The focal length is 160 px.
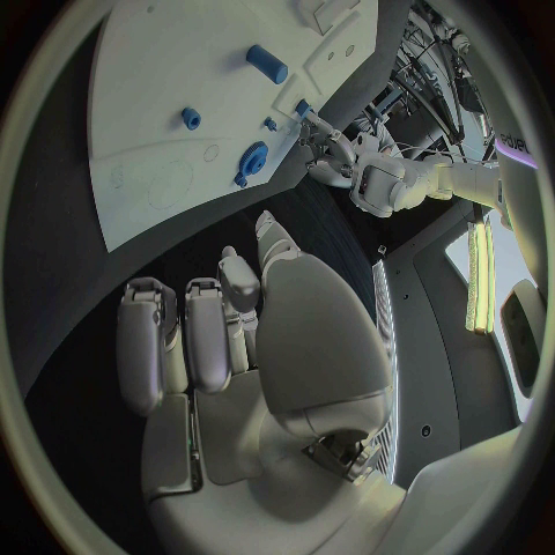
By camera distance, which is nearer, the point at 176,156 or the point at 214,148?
the point at 176,156

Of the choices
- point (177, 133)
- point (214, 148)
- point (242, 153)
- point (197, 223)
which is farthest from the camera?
point (197, 223)

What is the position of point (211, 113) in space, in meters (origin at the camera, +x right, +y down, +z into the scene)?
(-0.064, -0.134, 0.118)

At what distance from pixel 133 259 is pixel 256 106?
0.258m

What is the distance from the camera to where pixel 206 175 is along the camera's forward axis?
19.8cm

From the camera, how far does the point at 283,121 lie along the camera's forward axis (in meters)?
0.225

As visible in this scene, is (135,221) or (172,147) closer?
(172,147)

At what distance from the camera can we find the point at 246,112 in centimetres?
15.4

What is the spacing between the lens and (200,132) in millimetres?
127

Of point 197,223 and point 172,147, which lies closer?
point 172,147

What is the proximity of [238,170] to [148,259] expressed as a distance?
21.1 centimetres

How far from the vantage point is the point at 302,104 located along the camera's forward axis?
0.631 ft

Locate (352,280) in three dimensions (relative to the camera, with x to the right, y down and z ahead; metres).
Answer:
(0.964, 0.037, 1.757)

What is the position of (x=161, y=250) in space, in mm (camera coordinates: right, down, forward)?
(-210, -40, 247)

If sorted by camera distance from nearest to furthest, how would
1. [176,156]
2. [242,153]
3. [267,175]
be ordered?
[176,156]
[242,153]
[267,175]

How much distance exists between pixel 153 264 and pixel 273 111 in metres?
0.303

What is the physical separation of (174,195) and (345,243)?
7.009 feet

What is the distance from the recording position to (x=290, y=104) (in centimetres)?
18.6

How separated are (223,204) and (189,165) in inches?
7.00

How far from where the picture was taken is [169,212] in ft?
0.618

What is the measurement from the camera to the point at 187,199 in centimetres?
20.5

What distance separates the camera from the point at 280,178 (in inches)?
19.63

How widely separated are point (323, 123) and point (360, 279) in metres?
2.096
